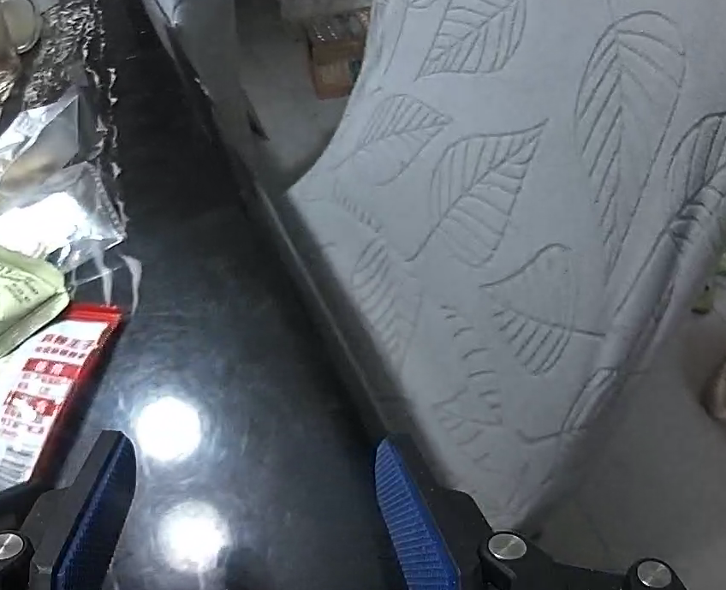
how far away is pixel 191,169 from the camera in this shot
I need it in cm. Its depth is about 27.4 cm.
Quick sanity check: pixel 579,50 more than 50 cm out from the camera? no
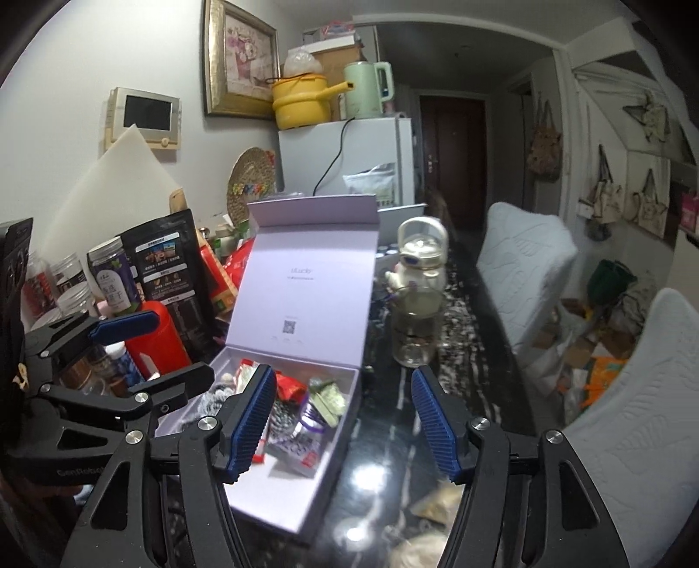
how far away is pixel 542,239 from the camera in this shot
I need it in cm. Its depth is about 47.5 cm.
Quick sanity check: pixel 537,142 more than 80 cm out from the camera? yes
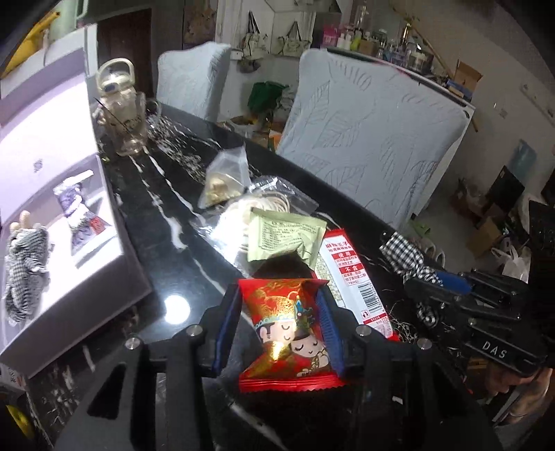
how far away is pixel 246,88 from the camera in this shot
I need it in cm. Its depth is about 177.6 cm.
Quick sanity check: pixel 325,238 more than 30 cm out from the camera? no
